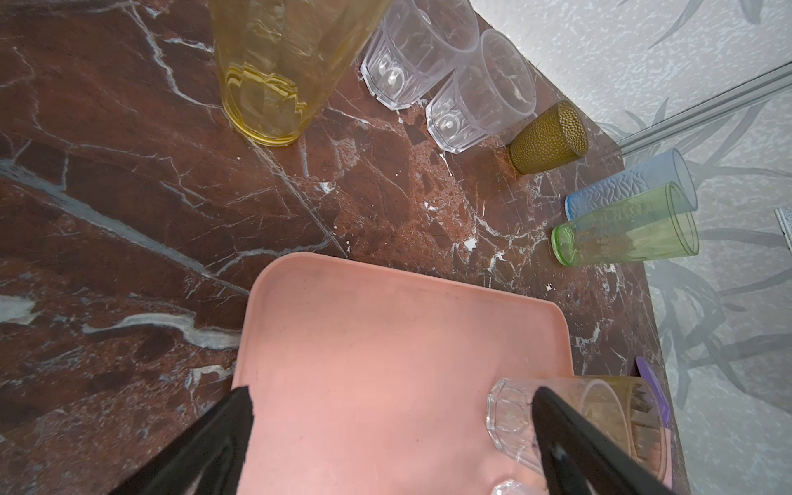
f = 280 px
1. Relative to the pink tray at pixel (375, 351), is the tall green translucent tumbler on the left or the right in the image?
right
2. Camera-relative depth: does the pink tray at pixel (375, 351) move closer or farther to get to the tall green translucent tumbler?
farther
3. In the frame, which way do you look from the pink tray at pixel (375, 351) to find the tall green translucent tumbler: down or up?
up
